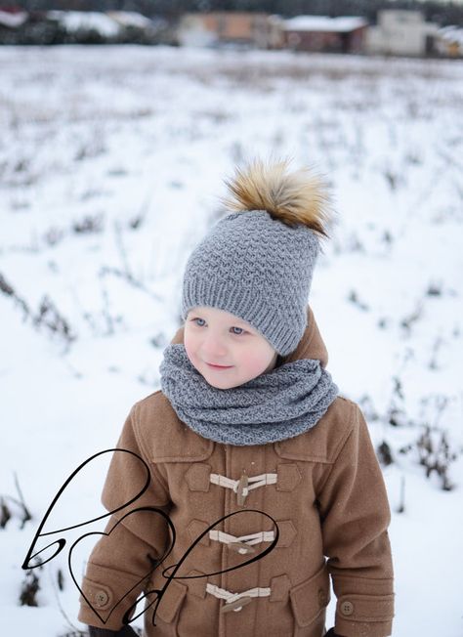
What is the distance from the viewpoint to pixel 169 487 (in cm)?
168

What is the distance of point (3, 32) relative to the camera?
120ft

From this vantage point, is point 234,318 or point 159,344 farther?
point 159,344

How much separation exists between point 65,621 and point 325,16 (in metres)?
64.8

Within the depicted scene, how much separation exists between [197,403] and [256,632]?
2.25ft

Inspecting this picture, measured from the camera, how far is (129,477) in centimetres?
169

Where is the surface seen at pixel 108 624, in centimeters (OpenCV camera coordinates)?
(-36, 89, 170)

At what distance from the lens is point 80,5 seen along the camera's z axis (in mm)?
51844

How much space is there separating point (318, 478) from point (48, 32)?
40088mm

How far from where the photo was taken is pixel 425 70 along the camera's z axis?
1952cm

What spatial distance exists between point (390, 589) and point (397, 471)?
1241 millimetres

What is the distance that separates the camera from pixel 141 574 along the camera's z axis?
1750 millimetres

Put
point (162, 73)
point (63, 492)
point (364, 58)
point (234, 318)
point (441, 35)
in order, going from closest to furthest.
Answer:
point (234, 318) → point (63, 492) → point (162, 73) → point (364, 58) → point (441, 35)

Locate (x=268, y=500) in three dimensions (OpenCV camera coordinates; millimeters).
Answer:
(100, 498, 1607)

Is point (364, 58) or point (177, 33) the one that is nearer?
point (364, 58)

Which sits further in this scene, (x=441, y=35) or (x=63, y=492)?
(x=441, y=35)

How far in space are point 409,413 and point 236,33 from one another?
6716 cm

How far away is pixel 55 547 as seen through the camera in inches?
95.2

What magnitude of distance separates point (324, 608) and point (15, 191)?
630 cm

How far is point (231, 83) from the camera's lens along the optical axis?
17688 millimetres

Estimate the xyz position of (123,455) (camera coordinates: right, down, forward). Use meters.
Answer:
(-0.31, 0.40, 1.71)

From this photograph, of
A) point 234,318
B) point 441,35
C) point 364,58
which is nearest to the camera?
point 234,318

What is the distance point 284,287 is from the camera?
5.09ft
